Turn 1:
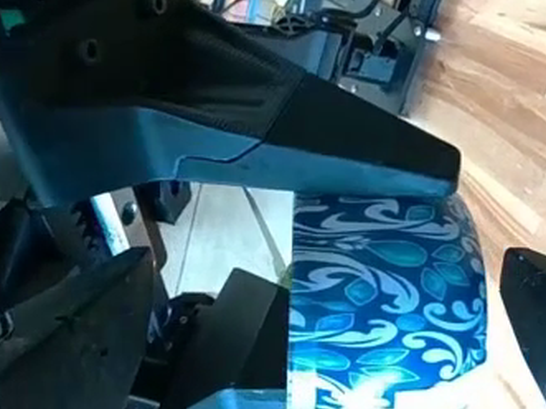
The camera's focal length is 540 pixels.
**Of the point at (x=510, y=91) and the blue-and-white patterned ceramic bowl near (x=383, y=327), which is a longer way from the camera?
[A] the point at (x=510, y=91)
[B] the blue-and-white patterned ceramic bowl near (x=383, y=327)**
[A]

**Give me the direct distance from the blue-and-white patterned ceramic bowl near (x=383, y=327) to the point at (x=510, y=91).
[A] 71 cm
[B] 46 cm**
[B]

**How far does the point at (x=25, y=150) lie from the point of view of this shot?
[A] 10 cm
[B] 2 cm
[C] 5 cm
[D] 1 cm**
[A]

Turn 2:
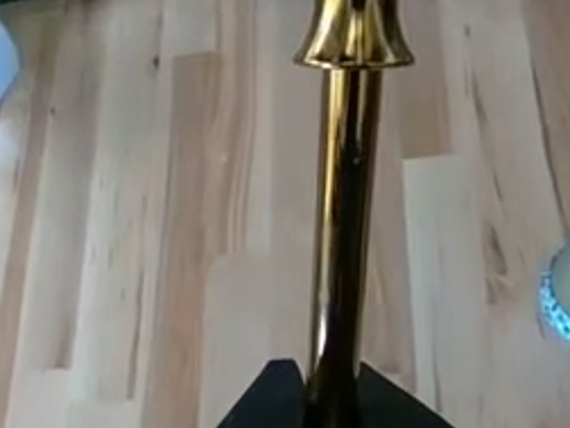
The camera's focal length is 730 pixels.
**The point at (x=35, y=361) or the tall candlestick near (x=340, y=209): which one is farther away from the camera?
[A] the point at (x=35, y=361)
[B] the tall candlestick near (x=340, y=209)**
[A]

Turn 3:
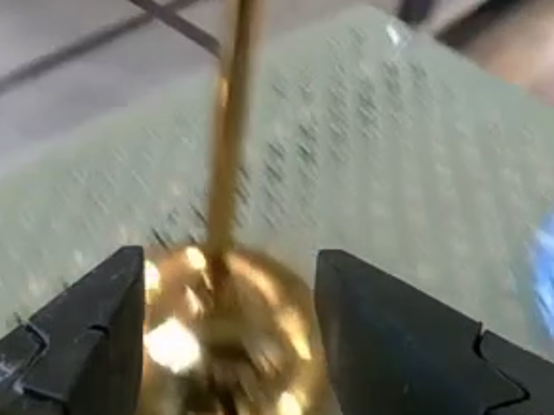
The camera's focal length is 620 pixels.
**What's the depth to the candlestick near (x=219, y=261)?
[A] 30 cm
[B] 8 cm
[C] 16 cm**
[C]

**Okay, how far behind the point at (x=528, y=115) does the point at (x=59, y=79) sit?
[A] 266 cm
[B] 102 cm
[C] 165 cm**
[C]

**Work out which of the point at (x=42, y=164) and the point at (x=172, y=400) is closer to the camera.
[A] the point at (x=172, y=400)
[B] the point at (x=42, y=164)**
[A]

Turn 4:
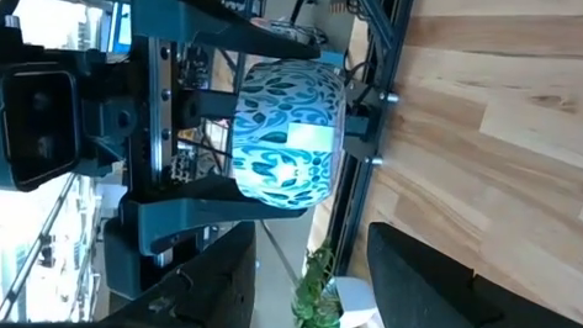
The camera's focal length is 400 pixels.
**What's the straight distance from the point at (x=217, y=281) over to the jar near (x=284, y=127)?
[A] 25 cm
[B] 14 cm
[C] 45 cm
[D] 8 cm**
[D]

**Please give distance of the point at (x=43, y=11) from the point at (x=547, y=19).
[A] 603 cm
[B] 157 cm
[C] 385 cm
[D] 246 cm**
[C]

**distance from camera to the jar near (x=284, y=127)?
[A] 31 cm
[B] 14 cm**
[B]

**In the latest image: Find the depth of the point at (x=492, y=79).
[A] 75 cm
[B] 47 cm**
[B]

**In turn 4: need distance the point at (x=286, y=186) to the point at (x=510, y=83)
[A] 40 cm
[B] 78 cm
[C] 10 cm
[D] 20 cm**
[A]

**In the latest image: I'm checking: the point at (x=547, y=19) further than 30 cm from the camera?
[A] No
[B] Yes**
[B]

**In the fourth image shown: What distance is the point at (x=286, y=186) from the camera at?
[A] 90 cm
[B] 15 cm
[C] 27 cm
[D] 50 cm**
[B]

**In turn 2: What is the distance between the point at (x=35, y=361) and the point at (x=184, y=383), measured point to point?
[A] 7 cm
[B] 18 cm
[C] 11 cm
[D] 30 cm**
[C]

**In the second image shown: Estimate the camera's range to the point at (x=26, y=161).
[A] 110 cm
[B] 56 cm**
[B]

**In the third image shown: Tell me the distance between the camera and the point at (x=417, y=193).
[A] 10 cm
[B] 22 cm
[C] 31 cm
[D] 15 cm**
[B]

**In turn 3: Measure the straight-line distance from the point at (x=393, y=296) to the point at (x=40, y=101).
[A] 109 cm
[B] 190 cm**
[B]

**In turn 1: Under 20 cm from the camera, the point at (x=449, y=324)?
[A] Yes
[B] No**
[A]

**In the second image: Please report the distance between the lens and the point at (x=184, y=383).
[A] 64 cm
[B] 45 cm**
[B]

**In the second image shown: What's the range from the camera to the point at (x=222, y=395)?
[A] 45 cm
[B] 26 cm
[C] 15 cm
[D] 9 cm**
[A]

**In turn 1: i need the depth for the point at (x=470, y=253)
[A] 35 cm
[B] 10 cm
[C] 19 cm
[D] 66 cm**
[B]

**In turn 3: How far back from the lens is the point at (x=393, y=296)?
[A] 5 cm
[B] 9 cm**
[B]

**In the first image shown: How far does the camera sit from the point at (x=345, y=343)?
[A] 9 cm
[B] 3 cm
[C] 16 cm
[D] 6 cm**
[A]

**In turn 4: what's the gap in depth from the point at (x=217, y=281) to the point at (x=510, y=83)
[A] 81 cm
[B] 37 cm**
[B]

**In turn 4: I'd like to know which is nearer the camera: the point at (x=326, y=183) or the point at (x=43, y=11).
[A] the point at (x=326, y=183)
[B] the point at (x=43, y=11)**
[A]

